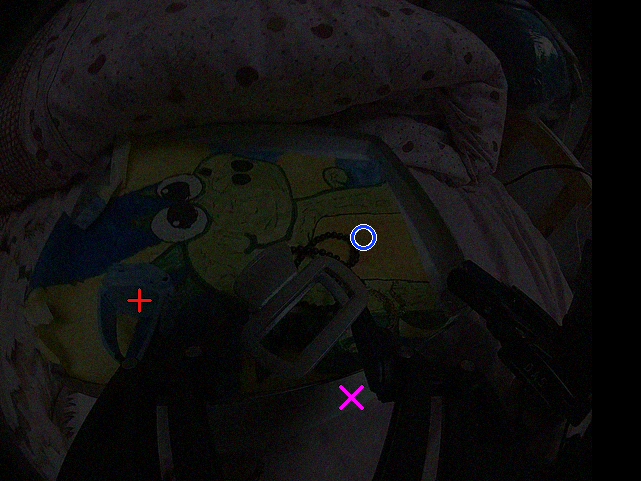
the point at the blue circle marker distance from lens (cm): 21
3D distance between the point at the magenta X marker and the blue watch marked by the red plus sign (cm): 15
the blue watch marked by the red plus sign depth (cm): 11
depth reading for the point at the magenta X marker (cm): 13
